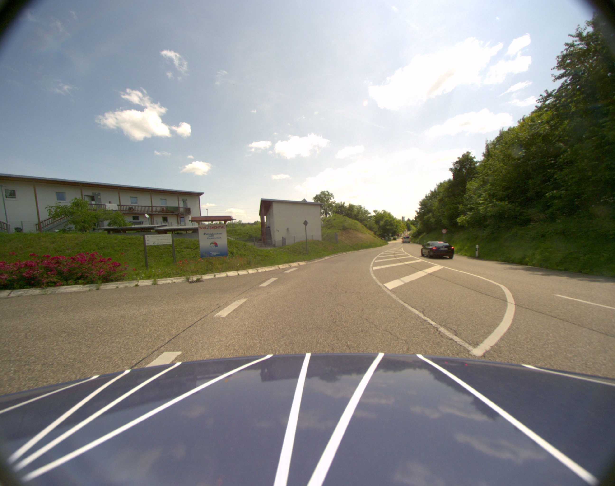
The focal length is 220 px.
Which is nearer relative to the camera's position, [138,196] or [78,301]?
[78,301]

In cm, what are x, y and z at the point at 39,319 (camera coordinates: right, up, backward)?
(-598, -164, -480)

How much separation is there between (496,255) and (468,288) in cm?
1204

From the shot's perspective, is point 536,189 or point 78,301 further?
point 536,189

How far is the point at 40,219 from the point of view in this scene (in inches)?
986

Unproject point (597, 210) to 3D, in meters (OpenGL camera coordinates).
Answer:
(15.58, 1.89, -11.67)

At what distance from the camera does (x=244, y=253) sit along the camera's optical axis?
14195mm

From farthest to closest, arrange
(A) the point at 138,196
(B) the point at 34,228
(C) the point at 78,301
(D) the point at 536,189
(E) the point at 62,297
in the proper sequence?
(A) the point at 138,196 > (B) the point at 34,228 > (D) the point at 536,189 > (E) the point at 62,297 > (C) the point at 78,301

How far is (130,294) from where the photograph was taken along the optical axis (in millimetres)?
7052

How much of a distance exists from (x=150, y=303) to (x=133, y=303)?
445 millimetres

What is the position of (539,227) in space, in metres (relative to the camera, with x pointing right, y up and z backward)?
(15.51, 1.23, -14.52)

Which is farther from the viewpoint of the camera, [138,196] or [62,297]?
[138,196]

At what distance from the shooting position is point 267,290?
24.2 feet

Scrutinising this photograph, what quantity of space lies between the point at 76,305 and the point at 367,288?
28.6ft

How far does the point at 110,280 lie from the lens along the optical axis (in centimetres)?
768

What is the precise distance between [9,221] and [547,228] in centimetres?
5006

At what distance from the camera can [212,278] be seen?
8977 mm

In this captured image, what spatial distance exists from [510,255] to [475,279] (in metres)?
8.40

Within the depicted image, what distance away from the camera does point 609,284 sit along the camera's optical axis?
851 centimetres

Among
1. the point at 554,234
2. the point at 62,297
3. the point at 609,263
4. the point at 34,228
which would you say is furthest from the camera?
the point at 34,228

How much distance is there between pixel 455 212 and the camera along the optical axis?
101 feet

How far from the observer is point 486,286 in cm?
837

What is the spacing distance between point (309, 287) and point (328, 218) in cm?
5194
